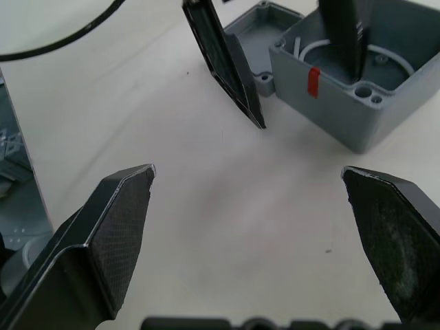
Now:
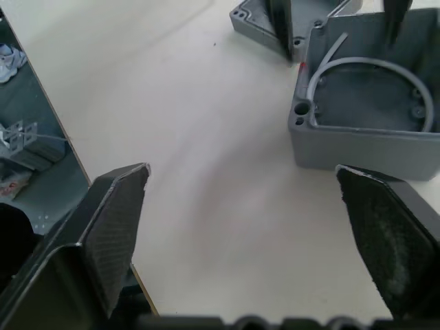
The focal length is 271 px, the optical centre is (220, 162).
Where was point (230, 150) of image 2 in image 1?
[189, 185]
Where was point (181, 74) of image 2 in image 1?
[150, 101]
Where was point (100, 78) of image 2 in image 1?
[70, 100]
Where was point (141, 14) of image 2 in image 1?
[119, 38]
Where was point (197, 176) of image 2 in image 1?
[153, 211]
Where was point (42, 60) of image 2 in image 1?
[16, 77]
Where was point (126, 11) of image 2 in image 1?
[105, 33]
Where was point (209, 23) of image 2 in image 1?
[183, 51]
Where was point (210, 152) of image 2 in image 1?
[168, 186]
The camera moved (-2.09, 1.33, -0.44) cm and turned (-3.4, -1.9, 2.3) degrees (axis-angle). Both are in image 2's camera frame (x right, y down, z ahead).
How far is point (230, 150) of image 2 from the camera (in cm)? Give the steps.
In image 1: (189, 185)
Lens distortion: small
With the camera's turn undone = (189, 185) rotated by (3.4, 1.9, -2.3) degrees = (199, 170)
Shift in x = 199 - 230 = -31 px
Pixels from centre = 199 - 220 = -21 px
Depth = (focal length * move right - pixels from centre * move ahead) / shift = (271 * (-2.09) - (-21) * (-0.44)) / (-31) = (-566.39 - 9.24) / (-31) = -575.63 / (-31) = 18.6 cm
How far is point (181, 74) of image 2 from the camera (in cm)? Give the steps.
In image 1: (150, 101)
Lens distortion: small
With the camera's turn undone = (150, 101) rotated by (3.4, 1.9, -2.3) degrees = (156, 87)
Shift in x = 156 - 181 = -25 px
Pixels from centre = 156 - 220 = -64 px
Depth = (focal length * move right - pixels from centre * move ahead) / shift = (271 * (-2.09) - (-64) * (-0.44)) / (-25) = (-566.39 - 28.16) / (-25) = -594.55 / (-25) = 23.8 cm
